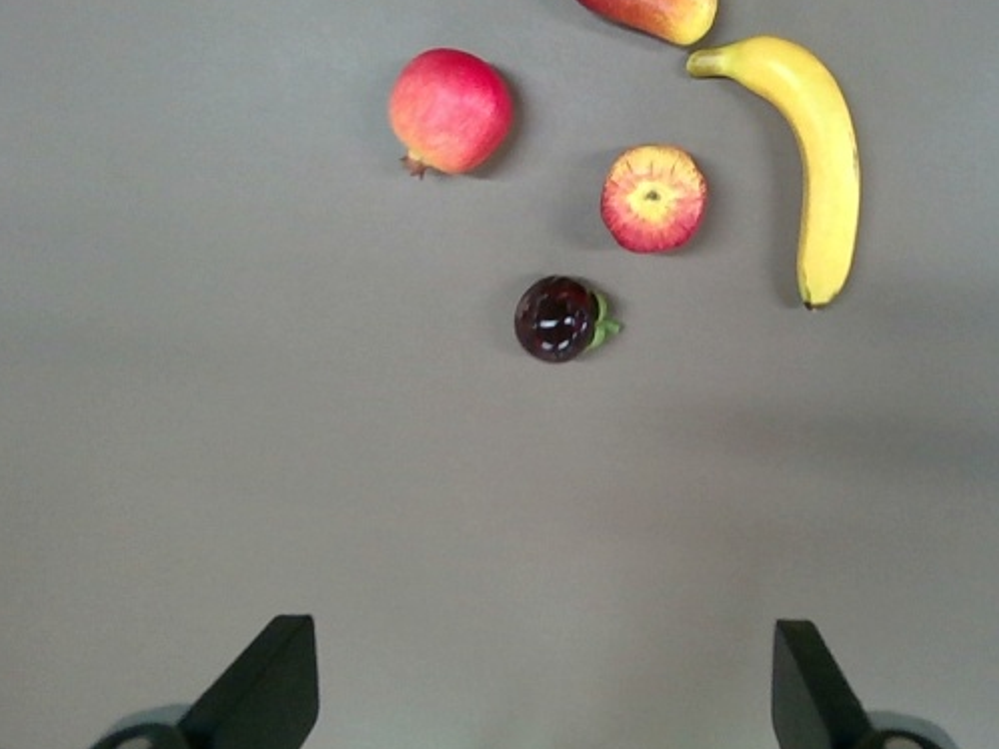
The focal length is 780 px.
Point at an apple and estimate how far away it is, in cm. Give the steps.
Position in the image: (655, 187)
Edge pixels: (653, 145), (653, 251)
Apparent size = 251 - 145 = 106 px
Physical size: about 6.7 cm
Distance = focal length * physical size / apparent size = 780 * 6.7 / 106 = 49.3 cm
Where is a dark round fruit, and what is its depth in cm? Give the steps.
Position in the image: (557, 313)
Edge pixels: (556, 277), (556, 361)
Apparent size = 361 - 277 = 84 px
Physical size: about 5.8 cm
Distance = focal length * physical size / apparent size = 780 * 5.8 / 84 = 53.9 cm
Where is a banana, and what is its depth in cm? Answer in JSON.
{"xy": [783, 73], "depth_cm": 49.3}
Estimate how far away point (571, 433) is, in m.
0.60
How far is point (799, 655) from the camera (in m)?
0.13
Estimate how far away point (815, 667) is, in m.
0.13
